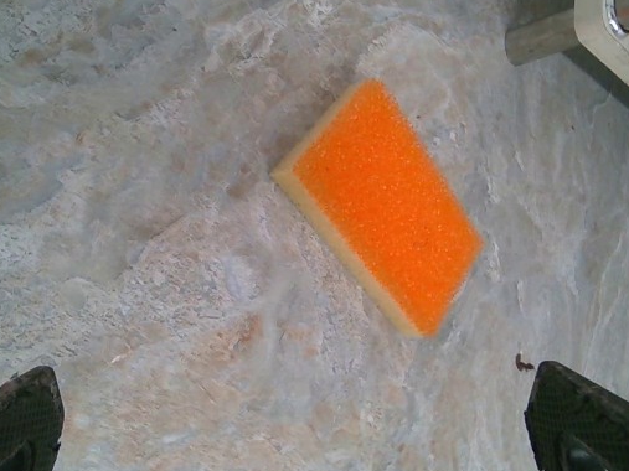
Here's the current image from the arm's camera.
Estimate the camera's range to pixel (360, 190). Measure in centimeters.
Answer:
22.1
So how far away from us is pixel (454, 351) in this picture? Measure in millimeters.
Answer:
291
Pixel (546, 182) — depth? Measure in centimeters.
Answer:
36.5
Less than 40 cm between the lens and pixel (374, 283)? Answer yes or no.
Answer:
yes
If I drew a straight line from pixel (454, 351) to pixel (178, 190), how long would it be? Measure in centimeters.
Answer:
19.1
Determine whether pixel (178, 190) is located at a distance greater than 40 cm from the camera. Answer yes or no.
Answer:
no
